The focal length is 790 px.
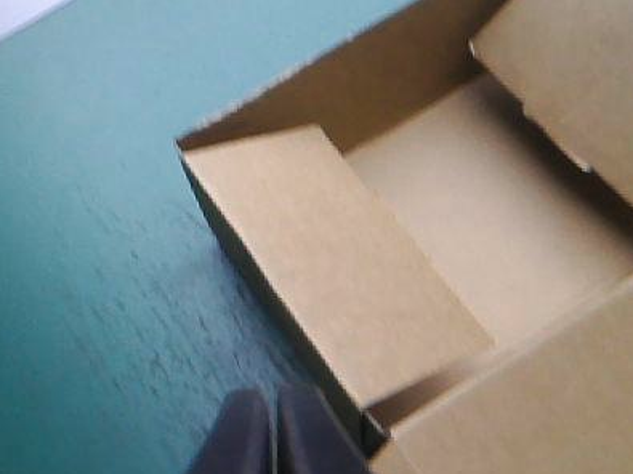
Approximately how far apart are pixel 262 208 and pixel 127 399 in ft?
0.518

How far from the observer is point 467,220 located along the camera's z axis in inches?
20.09

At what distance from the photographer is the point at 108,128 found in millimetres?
573

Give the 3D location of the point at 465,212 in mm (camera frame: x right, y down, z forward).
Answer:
(94, -16, 513)

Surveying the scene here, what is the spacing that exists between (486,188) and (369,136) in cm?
8.4

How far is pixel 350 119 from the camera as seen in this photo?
0.510 meters

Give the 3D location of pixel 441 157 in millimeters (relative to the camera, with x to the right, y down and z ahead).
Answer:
(82, -53, 533)

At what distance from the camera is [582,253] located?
1.615 feet

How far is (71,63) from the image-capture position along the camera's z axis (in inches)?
23.80

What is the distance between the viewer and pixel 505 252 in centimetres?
49.7

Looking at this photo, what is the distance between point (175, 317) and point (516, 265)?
8.41 inches

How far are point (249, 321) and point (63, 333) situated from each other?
12.1cm

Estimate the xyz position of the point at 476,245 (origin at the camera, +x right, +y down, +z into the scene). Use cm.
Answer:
(9.9, 0.6, 50.2)

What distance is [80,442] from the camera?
1.529ft

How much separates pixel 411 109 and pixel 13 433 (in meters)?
0.329

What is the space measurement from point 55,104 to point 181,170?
121mm

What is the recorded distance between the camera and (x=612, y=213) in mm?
503

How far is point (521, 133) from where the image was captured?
1.757ft
